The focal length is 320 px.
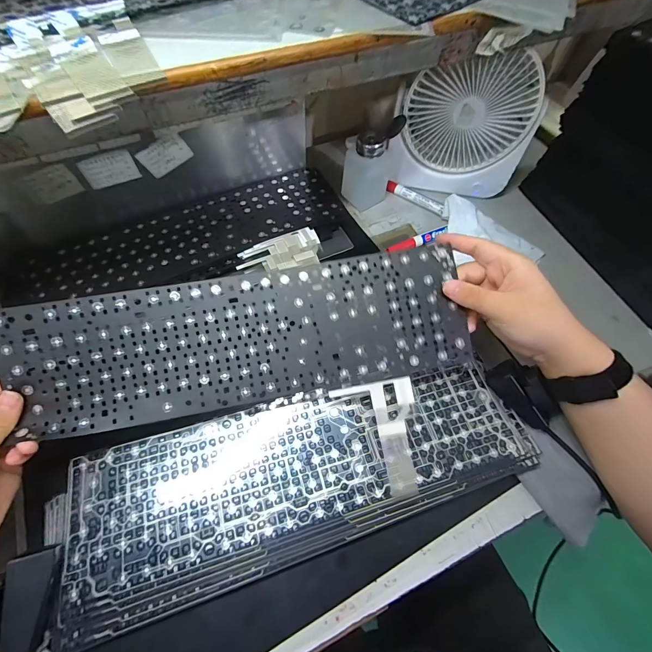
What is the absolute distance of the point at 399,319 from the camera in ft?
1.048

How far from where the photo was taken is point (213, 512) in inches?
11.52

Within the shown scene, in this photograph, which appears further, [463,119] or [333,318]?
[463,119]

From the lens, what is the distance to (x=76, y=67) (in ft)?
0.681

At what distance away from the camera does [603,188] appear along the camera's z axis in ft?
1.402

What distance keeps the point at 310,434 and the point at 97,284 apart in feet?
1.090

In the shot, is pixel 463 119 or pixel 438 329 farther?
pixel 463 119

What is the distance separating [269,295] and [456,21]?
10.99 inches

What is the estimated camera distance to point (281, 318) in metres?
0.313

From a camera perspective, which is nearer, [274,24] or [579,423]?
[274,24]

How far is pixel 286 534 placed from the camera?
0.934 feet

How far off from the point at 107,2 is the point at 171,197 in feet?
0.845

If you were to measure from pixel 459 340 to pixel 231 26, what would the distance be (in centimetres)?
32.8

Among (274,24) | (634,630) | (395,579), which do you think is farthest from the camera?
(634,630)

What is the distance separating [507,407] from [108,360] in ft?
1.325

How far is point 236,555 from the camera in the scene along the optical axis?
0.277 metres

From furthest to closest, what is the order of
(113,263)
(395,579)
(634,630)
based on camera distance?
(634,630)
(113,263)
(395,579)

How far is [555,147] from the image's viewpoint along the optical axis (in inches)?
18.49

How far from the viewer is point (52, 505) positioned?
299mm

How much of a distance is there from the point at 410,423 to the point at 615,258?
0.374 metres

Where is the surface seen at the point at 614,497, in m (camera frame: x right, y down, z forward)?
(0.279, 0.166, 0.315)

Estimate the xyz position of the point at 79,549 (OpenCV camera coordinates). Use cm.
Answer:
(-21.5, 19.4, 27.7)

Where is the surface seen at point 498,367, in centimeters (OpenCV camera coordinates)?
(18.7, 4.5, 35.1)
